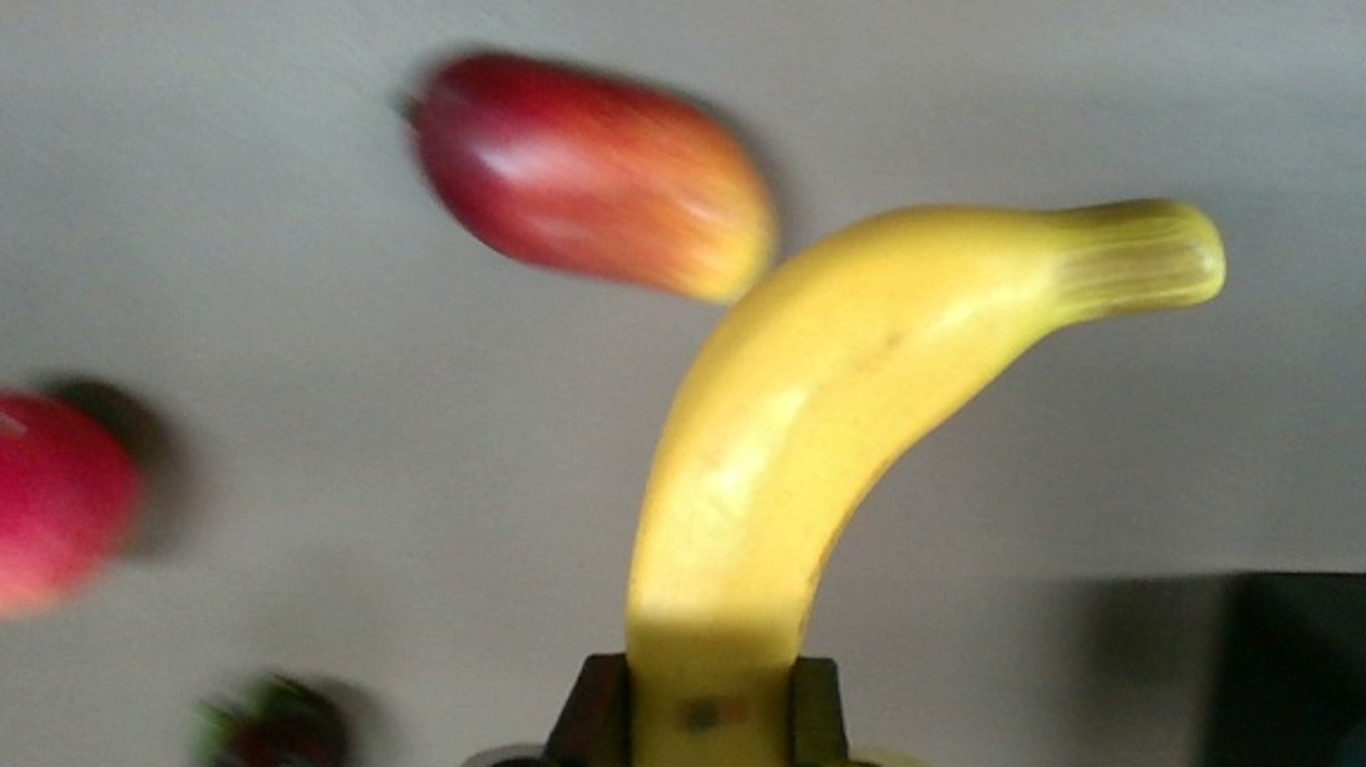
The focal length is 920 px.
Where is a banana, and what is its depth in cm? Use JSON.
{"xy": [782, 432], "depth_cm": 14.3}
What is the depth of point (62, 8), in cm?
31.5
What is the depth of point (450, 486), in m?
0.364
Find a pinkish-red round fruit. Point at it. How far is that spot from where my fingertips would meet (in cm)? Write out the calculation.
Where the fingertips would meet: at (707, 740), depth ≈ 16.4 cm
Pinkish-red round fruit: at (48, 503), depth ≈ 31.3 cm
Ahead = object depth - fingertip depth = 31.3 - 16.4 = 14.9 cm
Right of the fingertips ≈ -23.6 cm
Down from the fingertips ≈ -2.5 cm
Total distance = √(ahead² + right² + down²) = √(14.9² + (-23.6)² + (-2.5)²) = 28.0 cm
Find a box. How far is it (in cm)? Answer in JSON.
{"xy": [1362, 742], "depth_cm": 28.1}
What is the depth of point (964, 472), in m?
0.357
